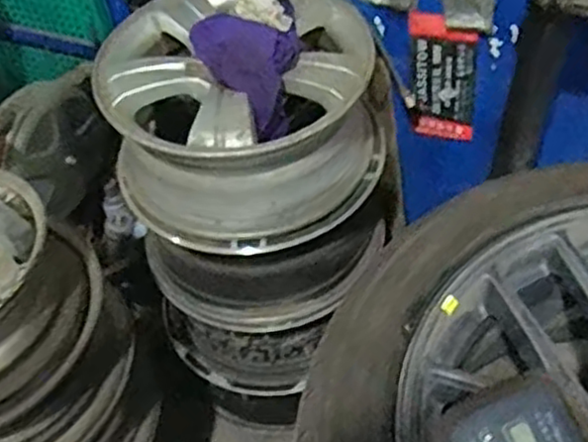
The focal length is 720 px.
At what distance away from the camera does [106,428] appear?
1104 mm

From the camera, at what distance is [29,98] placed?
138.5cm

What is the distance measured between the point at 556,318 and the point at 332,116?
41.5cm

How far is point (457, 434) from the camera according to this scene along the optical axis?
17.31 inches

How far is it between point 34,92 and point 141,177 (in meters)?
0.370

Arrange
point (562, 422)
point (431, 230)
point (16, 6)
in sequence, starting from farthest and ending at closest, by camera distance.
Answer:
point (16, 6) → point (431, 230) → point (562, 422)

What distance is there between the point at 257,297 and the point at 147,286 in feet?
1.494

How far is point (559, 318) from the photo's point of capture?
31.82 inches

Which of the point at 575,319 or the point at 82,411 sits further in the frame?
the point at 82,411

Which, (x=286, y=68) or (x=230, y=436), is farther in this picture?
(x=230, y=436)

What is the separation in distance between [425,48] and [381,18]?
9.2cm

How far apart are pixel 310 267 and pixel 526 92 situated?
44.9cm

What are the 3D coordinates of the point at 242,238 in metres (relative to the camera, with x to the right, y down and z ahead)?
(-0.082, 0.027, 1.130)

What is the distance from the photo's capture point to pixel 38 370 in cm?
93.4

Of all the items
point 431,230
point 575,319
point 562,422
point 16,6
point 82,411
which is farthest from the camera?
point 16,6

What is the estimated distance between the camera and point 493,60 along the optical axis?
3.911 ft

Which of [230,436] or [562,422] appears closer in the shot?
[562,422]

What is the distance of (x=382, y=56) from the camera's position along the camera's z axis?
127.4 cm

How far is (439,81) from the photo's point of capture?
4.203 feet

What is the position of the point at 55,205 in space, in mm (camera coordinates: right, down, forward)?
(-498, -32, 1513)

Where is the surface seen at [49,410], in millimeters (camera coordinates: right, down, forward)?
(-336, 260, 990)

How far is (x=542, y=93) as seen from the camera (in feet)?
3.447

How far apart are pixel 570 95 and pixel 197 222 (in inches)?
25.59
